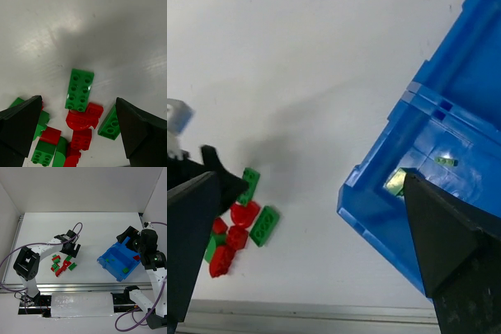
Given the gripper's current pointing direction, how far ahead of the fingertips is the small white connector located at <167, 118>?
18.6 centimetres
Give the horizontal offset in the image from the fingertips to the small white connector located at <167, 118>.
left: 18.2 centimetres
